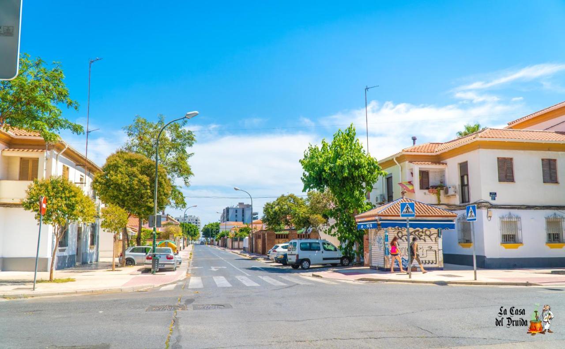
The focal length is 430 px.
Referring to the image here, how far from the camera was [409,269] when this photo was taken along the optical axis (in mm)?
18062

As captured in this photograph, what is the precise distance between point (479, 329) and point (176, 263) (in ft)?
72.0

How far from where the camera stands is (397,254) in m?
20.8

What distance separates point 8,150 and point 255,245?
1530 inches

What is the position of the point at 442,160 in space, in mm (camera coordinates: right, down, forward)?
(10765, -968, 29016)

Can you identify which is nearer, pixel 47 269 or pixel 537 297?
pixel 537 297

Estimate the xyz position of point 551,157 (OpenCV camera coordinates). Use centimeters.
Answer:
(1590, -98, 2542)

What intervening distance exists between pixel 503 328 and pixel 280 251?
2760 centimetres

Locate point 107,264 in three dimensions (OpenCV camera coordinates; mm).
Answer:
(-12443, 6418, 30578)

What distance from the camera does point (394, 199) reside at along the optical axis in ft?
104

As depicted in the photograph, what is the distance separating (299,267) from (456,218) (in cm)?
976

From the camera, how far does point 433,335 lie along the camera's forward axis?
299 inches

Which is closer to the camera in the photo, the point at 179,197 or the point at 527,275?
the point at 527,275

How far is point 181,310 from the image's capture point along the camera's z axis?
10.5m

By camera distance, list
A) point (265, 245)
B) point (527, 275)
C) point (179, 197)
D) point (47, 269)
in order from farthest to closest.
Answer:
point (265, 245)
point (179, 197)
point (47, 269)
point (527, 275)

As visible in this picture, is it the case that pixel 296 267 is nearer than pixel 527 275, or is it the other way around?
pixel 527 275

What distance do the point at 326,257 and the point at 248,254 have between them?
28.9m

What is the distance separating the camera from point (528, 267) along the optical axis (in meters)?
23.9

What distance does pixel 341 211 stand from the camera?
26938 millimetres

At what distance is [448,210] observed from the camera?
2762cm

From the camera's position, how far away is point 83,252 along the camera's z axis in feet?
101

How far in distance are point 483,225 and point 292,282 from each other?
12.5 m

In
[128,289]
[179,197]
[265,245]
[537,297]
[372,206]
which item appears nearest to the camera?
[537,297]
